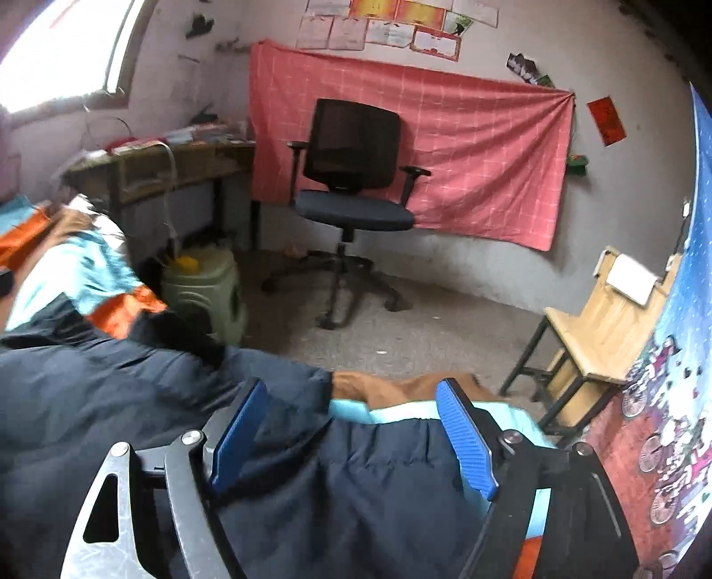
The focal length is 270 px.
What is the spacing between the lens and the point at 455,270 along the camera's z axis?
1631 millimetres

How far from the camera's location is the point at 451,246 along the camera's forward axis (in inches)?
61.59

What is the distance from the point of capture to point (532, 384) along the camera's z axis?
1.056 meters

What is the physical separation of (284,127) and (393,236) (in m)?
0.918

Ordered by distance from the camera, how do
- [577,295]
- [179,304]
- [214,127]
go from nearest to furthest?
[179,304] → [214,127] → [577,295]

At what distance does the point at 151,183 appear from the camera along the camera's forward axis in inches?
25.38

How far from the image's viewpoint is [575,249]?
137.2 centimetres

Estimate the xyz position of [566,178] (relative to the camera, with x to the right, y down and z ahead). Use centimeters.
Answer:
(134.8, -82.0, 117.2)

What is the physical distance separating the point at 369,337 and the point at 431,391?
883mm

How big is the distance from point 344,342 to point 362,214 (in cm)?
52.4

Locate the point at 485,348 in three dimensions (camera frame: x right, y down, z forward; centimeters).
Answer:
(67.2, 19.9, 125.3)

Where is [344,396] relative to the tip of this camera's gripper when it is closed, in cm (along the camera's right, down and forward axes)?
(-1.0, 6.5, 17.9)

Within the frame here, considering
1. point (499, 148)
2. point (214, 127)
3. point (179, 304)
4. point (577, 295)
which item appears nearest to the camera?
point (179, 304)

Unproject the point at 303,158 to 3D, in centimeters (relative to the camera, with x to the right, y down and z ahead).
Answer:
(-25.2, -77.1, 124.1)

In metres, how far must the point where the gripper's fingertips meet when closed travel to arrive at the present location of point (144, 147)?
0.922

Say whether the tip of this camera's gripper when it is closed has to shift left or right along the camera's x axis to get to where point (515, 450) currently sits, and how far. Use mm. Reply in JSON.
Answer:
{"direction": "right", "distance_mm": 48}

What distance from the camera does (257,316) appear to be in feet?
3.817

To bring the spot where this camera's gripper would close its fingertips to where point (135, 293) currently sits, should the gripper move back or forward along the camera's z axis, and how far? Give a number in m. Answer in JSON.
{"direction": "forward", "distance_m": 0.274}

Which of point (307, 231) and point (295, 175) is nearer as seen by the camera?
point (295, 175)

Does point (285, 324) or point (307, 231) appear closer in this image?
point (285, 324)

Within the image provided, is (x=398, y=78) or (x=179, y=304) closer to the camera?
(x=179, y=304)

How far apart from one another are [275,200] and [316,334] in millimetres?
849

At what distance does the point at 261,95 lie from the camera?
1125mm

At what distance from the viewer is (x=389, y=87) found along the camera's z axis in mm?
1092

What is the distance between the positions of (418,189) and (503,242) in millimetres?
636

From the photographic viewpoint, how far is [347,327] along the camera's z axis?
121.4cm

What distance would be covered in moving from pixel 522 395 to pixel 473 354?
0.317 m
